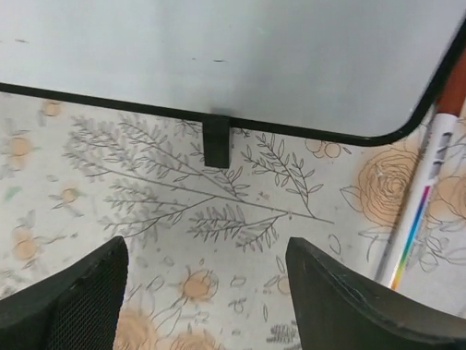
### Sideways adjustment for the marker at 449,104 in inches?
4.7 inches right

### how far away is the marker at 449,104 from the camera in this shot
Use inches.
7.7 inches

